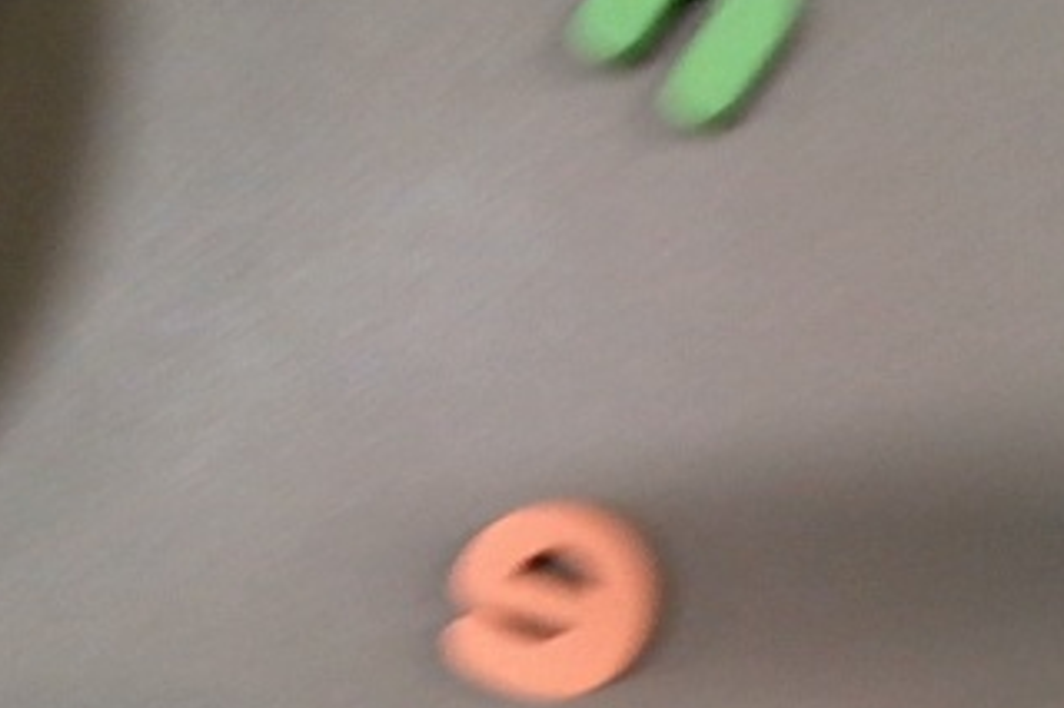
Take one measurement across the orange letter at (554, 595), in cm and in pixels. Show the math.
Real size ≈ 2.7 cm
Endpoints: (537, 699), (571, 499)
Apparent size = sqrt((571 - 537)^2 + (699 - 499)^2) = 203 px
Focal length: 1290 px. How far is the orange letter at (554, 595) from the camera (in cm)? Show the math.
Depth = focal length * real size / apparent size = 1290 * 2.7 / 203 = 17.2 cm
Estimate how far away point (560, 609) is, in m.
0.171
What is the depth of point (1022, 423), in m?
0.174
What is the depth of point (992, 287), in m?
0.174
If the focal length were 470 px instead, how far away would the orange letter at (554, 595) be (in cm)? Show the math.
Depth = focal length * real size / apparent size = 470 * 2.7 / 203 = 6.3 cm
